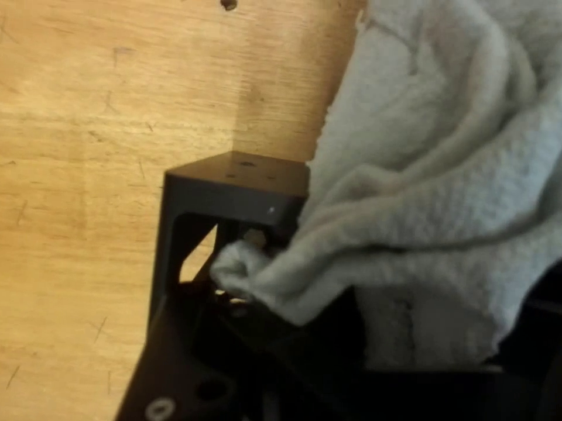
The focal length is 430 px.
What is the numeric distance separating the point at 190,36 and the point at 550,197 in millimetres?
213

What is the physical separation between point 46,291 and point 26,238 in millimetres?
36

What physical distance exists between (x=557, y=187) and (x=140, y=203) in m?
0.23

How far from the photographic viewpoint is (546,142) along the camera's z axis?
83 millimetres

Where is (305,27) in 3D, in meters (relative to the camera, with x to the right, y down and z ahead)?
(0.014, -0.103, 0.242)

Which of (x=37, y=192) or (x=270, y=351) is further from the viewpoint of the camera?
(x=37, y=192)

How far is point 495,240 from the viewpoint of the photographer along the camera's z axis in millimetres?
86

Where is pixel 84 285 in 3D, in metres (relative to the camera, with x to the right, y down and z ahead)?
(-0.123, 0.047, 0.278)

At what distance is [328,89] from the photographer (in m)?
0.25

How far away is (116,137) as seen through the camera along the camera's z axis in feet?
0.85

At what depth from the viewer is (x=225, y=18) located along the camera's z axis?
0.24m

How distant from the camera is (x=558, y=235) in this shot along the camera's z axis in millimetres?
84

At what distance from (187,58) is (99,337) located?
184mm

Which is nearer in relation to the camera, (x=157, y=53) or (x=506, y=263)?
(x=506, y=263)

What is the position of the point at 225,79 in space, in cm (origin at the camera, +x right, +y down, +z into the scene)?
(-3.2, -7.6, 24.9)

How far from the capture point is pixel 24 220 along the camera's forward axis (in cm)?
27.2

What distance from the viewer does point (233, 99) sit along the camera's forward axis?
0.825 feet

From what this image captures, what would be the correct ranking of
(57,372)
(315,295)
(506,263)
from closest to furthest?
(506,263) → (315,295) → (57,372)

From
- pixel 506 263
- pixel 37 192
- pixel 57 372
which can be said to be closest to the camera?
pixel 506 263

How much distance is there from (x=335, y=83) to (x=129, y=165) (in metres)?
0.13

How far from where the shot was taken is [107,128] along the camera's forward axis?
25.8 cm

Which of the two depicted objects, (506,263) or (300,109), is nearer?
(506,263)

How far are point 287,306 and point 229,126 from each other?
166mm
